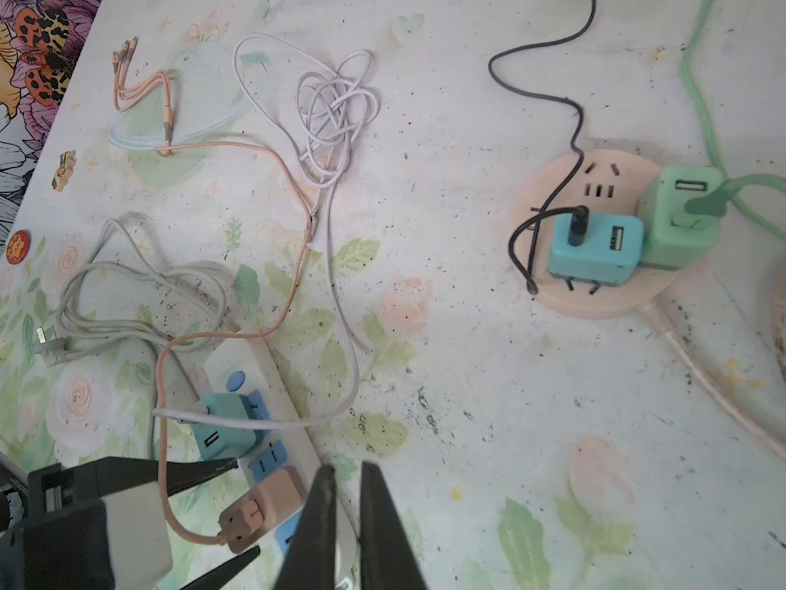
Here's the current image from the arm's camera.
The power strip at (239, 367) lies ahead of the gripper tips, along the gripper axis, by 19.9 cm.
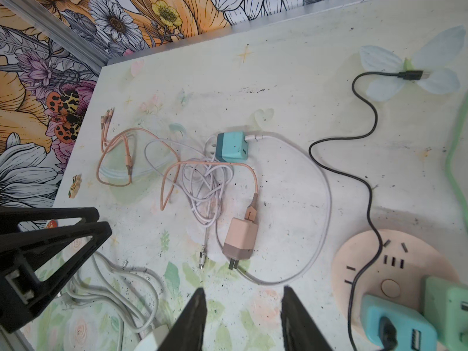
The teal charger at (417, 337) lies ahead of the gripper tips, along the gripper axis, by 1.4 cm.
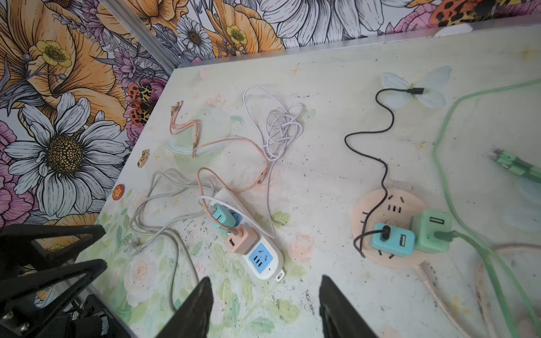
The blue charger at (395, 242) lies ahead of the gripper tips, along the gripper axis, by 9.8 cm.
